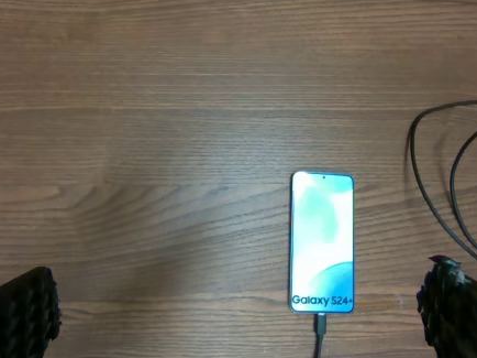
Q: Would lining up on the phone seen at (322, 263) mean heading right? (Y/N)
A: Y
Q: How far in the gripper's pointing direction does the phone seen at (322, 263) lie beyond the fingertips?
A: Approx. 9.6 inches
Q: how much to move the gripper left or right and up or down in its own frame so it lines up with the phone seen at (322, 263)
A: Right by 4.2 inches, then down by 8.4 inches
